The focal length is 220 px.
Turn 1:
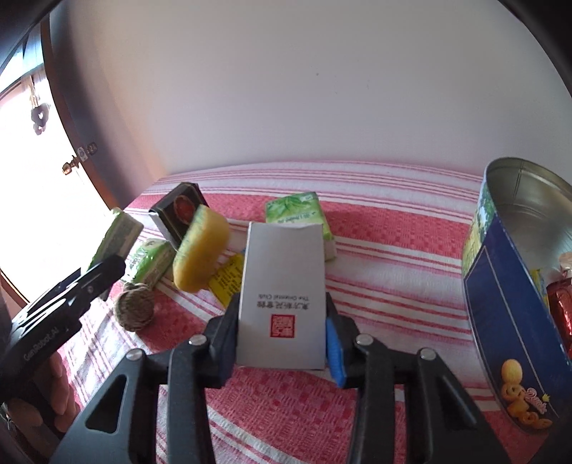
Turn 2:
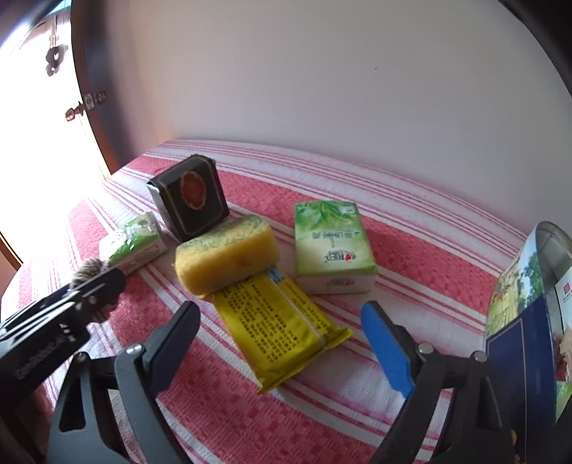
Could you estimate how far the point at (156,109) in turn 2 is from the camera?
17.0 inches.
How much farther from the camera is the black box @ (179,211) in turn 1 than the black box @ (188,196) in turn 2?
1.6 inches.
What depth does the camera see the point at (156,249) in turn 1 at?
8.4 inches.
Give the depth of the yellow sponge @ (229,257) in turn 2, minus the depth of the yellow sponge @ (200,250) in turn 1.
-1.3 inches.
